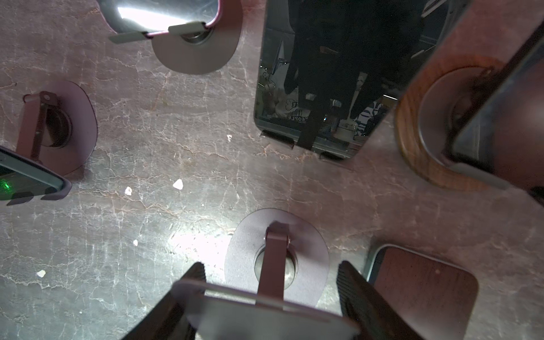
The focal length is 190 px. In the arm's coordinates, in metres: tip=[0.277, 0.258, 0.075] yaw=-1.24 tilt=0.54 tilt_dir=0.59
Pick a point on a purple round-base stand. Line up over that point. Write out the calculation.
Purple round-base stand: pixel (244, 235)
Where the gripper would land: (276, 242)
Gap right in the image ≈ -0.028 m
Gap up in the image ≈ -0.001 m
Image right, in the arm's axes = (cos(yaw), sin(yaw)) = (cos(-1.24), sin(-1.24)) = (0.325, -0.946)
Image up, in the arm's axes = (-sin(yaw), cos(yaw)) = (0.946, 0.325)
Move = gap right × image right + gap up × image up = -0.028 × (0.325, -0.946) + (-0.001) × (0.946, 0.325) = (-0.010, 0.026) m
New position = tip + move = (0.277, 0.258) + (-0.010, 0.026) = (0.267, 0.284) m
Length of the move = √((-0.010)² + 0.026²) = 0.028 m
Already lined up (within 0.02 m)? 0.028 ≥ 0.02, so no
